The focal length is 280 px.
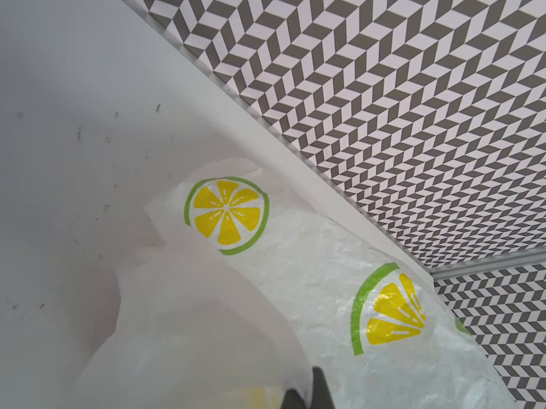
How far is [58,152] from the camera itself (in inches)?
10.65

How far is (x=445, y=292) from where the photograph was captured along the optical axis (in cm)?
85.0

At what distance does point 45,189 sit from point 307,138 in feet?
1.258

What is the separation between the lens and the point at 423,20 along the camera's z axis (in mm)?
349

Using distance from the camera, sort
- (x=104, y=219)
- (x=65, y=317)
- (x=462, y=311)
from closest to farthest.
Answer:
(x=65, y=317) < (x=104, y=219) < (x=462, y=311)

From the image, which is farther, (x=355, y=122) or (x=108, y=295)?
(x=355, y=122)

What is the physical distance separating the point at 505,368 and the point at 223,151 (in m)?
0.859

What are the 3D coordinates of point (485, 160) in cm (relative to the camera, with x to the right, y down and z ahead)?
(39.5, -7.6, 50.5)

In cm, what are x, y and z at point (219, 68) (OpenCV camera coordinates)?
(-7.8, -19.2, 43.7)

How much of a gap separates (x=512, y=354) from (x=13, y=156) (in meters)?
1.021

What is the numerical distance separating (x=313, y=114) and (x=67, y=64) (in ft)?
1.081

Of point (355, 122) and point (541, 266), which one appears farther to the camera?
point (541, 266)

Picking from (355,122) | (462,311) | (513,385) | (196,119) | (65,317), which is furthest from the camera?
(462,311)

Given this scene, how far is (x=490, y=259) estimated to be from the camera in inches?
30.56

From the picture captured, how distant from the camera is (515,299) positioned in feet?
2.344

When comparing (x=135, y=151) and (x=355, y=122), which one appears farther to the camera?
(x=355, y=122)

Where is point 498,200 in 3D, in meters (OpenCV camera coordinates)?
(0.488, -0.009, 0.583)

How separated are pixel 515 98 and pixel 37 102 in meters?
0.596

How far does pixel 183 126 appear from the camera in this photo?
0.377 meters

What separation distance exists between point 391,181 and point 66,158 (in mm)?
537

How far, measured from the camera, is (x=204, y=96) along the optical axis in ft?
1.359

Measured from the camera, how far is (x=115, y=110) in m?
0.321

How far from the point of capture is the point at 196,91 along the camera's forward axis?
40.7 centimetres
